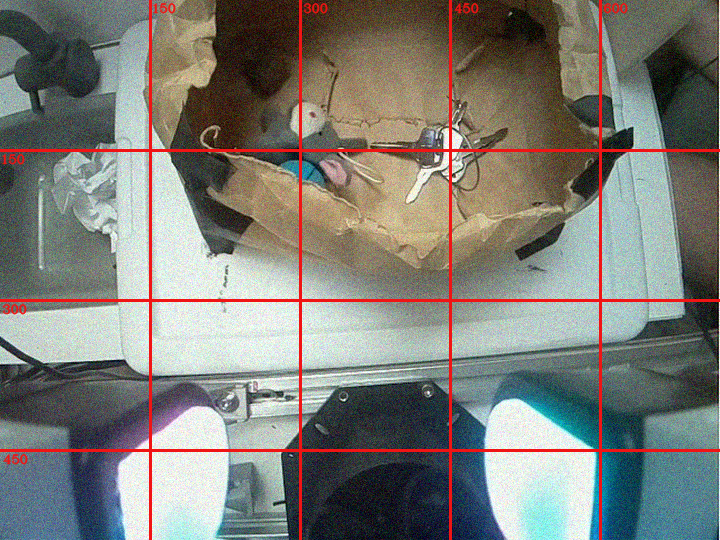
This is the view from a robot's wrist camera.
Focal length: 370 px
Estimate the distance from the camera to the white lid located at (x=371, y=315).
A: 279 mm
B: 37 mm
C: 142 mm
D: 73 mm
A: 279 mm
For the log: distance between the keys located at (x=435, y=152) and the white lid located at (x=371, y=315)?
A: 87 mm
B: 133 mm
B: 133 mm
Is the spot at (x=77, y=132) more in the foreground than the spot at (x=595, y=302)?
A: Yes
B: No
B: No
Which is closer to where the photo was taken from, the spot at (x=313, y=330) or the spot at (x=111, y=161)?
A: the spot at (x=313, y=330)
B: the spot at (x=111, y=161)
A: the spot at (x=313, y=330)
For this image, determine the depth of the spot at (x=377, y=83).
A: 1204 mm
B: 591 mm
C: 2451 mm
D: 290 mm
D: 290 mm
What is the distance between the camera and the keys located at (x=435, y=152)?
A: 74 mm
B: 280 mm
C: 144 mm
B: 280 mm
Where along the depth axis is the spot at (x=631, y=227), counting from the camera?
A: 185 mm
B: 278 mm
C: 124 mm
B: 278 mm
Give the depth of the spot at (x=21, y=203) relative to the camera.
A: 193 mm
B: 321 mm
B: 321 mm
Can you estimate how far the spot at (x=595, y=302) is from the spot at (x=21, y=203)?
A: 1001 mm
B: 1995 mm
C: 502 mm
C: 502 mm
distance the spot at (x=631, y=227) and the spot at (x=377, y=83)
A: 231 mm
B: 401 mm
A: 231 mm
